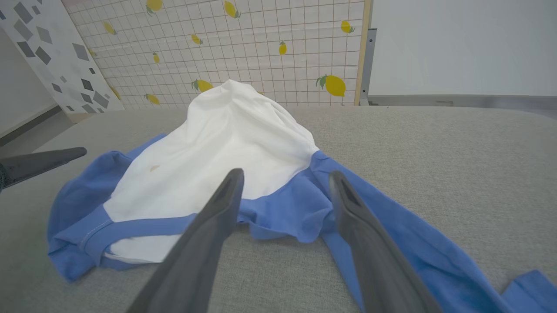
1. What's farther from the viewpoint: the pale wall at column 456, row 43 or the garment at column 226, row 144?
The pale wall.
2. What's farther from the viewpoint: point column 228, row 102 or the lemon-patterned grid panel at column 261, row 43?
The lemon-patterned grid panel at column 261, row 43.
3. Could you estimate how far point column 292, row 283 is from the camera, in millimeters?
185 mm.
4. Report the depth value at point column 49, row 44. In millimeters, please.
1020 mm.
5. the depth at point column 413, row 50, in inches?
35.0 in.
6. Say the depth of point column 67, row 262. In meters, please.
0.200 m.
